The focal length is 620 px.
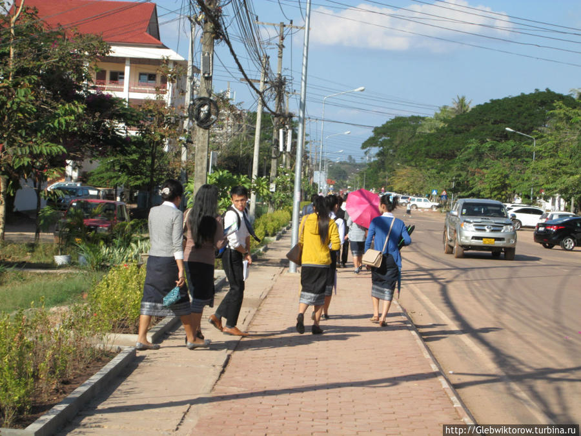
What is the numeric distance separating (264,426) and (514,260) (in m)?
18.2

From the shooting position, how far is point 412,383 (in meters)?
6.07

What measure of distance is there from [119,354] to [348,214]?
9.44 m

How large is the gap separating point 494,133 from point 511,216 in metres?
31.0

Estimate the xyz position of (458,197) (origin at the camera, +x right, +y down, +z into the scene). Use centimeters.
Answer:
(1917, -235, 7075)

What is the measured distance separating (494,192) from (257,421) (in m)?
58.5

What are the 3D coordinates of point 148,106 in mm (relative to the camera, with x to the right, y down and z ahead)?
(-5604, -4371, 24438)

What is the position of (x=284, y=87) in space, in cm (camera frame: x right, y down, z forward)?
(-31, -661, 3145)

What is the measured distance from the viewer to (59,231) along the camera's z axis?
13945 mm

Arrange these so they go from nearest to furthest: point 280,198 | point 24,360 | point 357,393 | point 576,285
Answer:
point 24,360, point 357,393, point 576,285, point 280,198

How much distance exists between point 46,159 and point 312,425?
1160 cm

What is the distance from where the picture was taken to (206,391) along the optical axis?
5.60m

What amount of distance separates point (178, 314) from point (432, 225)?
137 ft

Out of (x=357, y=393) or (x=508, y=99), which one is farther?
(x=508, y=99)

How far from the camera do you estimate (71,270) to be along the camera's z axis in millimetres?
12195

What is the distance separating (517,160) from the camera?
63312 millimetres

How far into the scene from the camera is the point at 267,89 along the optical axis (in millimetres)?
27578

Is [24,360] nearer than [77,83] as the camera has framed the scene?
Yes

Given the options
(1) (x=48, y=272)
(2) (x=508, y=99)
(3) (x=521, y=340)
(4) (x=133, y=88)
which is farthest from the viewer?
(2) (x=508, y=99)

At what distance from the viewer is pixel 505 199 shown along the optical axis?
60281mm

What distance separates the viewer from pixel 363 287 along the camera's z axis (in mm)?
13188

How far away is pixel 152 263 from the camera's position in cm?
662

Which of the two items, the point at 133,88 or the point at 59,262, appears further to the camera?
the point at 133,88
